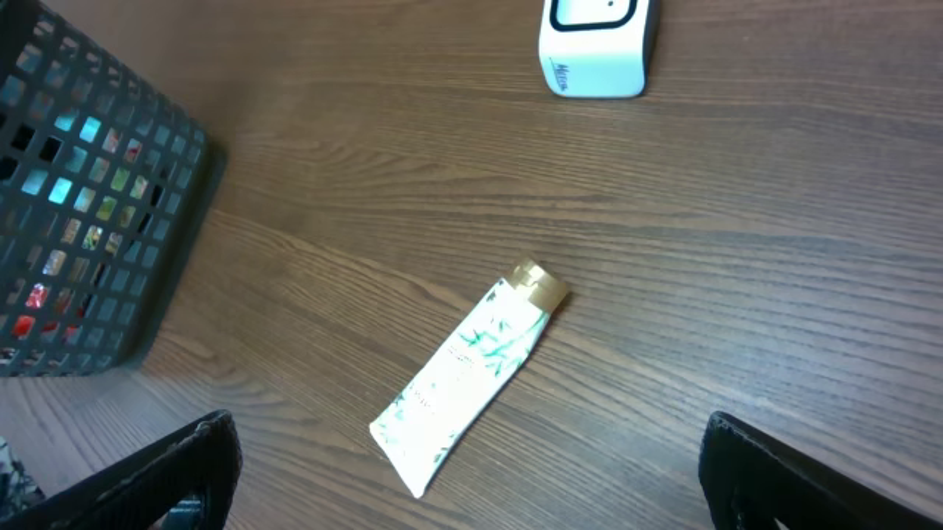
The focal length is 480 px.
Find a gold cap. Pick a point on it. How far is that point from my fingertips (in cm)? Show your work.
Where the fingertips would meet: pixel (466, 438), depth ≈ 9.5 cm
Gold cap: pixel (545, 292), depth ≈ 36.8 cm
Forward = object depth - fingertip depth = 36.8 - 9.5 = 27.3 cm
Right of the fingertips ≈ 6.1 cm
Down from the fingertips ≈ -1.2 cm
Total distance = sqrt(forward^2 + right^2 + down^2) = sqrt(27.3^2 + 6.1^2 + (-1.2)^2) = 28.0 cm
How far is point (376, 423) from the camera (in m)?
0.424
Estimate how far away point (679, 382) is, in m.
0.339
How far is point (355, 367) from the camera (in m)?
0.467
